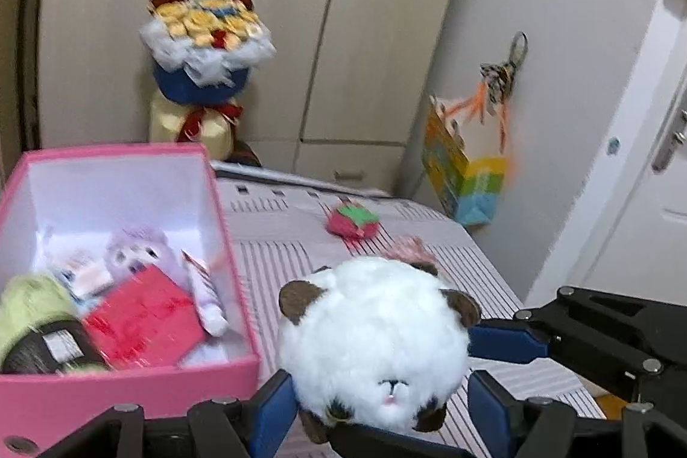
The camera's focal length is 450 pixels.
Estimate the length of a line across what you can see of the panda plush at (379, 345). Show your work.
Physical span ~ 7.0 cm
Edges: (278, 357), (468, 336)
Span in pixels = sqrt((468 - 278)**2 + (357 - 336)**2) = 191 px
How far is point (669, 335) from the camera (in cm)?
15.2
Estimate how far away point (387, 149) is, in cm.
135.5
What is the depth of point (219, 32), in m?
0.70
